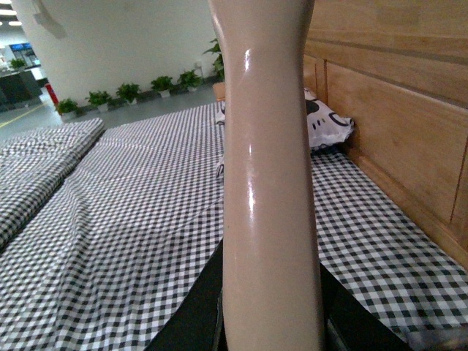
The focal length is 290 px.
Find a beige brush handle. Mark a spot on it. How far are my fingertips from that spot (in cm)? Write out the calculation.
Where the fingertips would meet: pixel (257, 244), depth ≈ 10.0 cm
Beige brush handle: pixel (270, 183), depth ≈ 7.6 cm
Forward = object depth − fingertip depth = 7.6 − 10.0 = -2.4 cm
Right of the fingertips ≈ 0.1 cm
Down from the fingertips ≈ -2.1 cm
Total distance = √(forward² + right² + down²) = √((-2.4)² + 0.1² + (-2.1)²) = 3.2 cm
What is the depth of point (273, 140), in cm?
8.0
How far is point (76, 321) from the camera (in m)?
0.07
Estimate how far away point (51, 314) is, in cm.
6.4
